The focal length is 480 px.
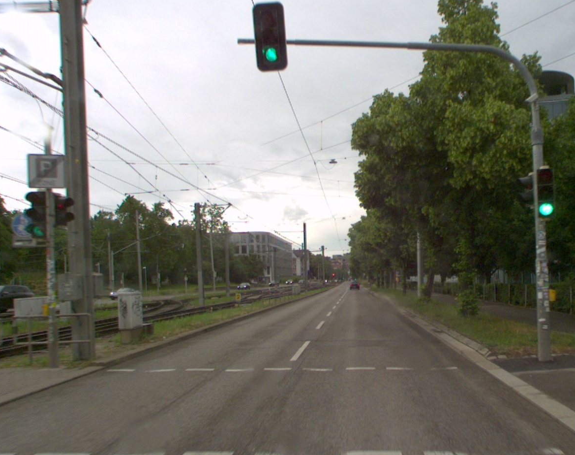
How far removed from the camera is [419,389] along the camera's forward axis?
6.28m

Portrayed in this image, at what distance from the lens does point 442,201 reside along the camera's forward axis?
1779 cm

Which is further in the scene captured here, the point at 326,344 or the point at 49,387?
the point at 326,344

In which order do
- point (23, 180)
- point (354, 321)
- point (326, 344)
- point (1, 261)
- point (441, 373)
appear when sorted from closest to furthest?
point (441, 373) < point (23, 180) < point (326, 344) < point (354, 321) < point (1, 261)

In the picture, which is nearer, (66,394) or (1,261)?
(66,394)

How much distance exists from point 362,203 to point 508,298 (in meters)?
12.7

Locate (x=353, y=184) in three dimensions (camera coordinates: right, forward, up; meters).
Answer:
(2.57, 17.70, 1.52)

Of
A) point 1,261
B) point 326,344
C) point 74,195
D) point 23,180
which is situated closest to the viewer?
point 23,180

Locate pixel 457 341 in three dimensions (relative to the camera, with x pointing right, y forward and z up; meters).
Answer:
(4.01, 10.54, -2.61)

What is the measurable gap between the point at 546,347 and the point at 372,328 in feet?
21.5

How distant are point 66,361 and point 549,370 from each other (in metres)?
8.52

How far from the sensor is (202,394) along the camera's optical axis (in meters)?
6.42

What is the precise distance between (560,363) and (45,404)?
7.52 metres

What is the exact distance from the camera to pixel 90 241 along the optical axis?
398 inches

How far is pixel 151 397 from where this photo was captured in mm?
6423

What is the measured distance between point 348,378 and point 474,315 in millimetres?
9819

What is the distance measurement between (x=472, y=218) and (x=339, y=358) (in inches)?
330

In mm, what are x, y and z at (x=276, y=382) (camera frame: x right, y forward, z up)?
(-124, 7035, -2297)

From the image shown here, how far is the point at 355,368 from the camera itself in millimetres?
7859

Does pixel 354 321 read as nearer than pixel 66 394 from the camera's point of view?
No

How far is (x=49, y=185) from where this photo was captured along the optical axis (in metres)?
9.17

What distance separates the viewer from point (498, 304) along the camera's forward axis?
23.4 metres

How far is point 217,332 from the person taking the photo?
47.5ft
